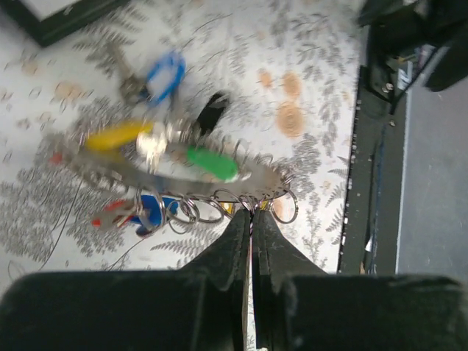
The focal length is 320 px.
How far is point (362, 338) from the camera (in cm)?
2.9
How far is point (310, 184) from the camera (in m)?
0.375
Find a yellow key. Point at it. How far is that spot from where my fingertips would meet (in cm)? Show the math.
Where the fingertips would meet: pixel (255, 217), depth ~ 14.9 cm
Yellow key: pixel (121, 133), depth ~ 23.7 cm
Ahead = object depth - fingertip depth = 23.7 - 14.9 = 8.8 cm
Right of the fingertips ~ -10.2 cm
Down from the fingertips ~ -5.2 cm
Straight-line distance = sqrt(ahead**2 + right**2 + down**2) = sqrt(8.8**2 + (-10.2)**2 + (-5.2)**2) = 14.4 cm
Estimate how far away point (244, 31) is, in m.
0.335
